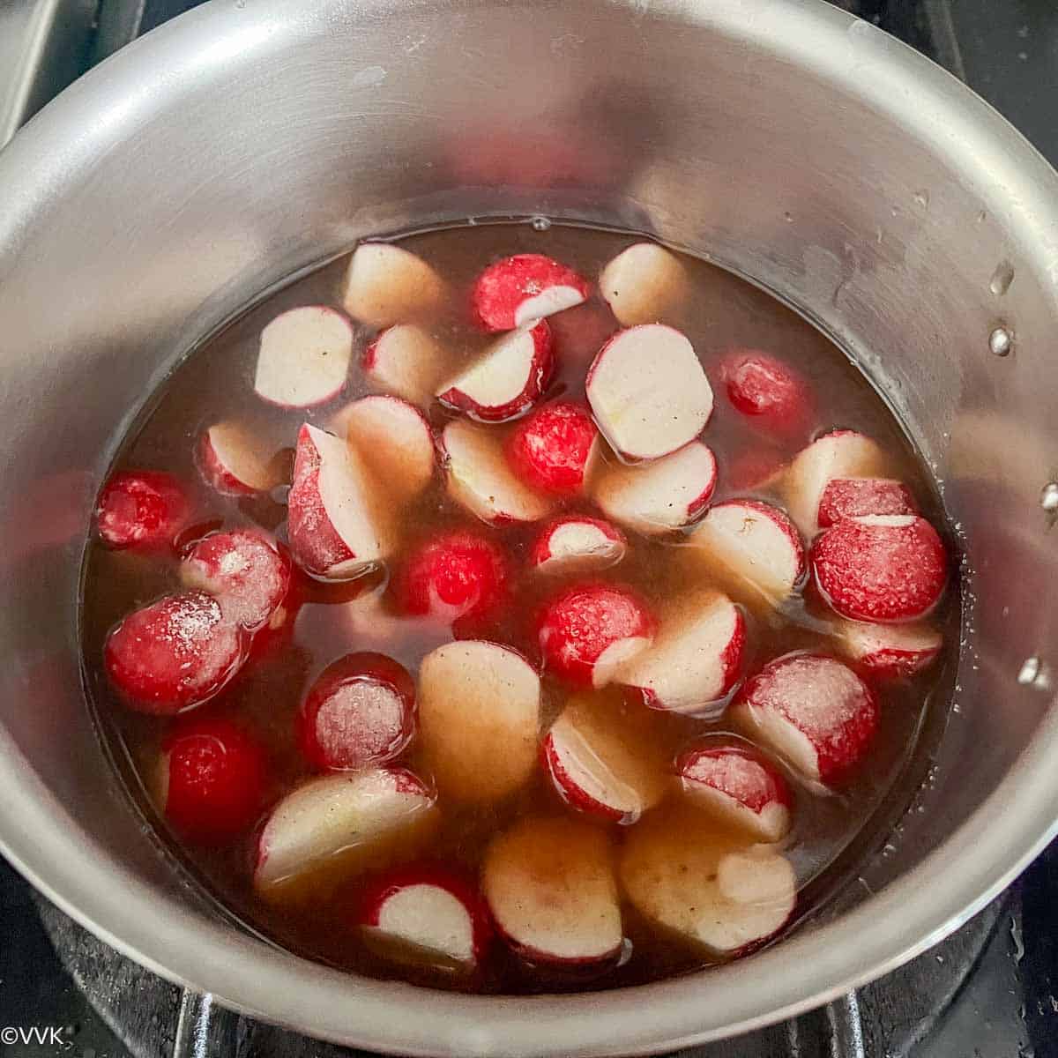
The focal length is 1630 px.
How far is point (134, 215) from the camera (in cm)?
35.5
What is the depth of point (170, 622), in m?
0.33
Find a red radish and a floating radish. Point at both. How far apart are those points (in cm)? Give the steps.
Red radish: at (337, 821), depth ≈ 31.1 cm
Floating radish: at (478, 718), depth ≈ 32.5 cm
Offset in the image plane ≈ 3.2 cm
Depth offset = 32.5 - 31.1 = 1.4 cm
Total distance = sqrt(offset in the image plane^2 + depth offset^2) = sqrt(3.2^2 + 1.4^2) = 3.5 cm
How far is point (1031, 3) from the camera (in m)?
0.43
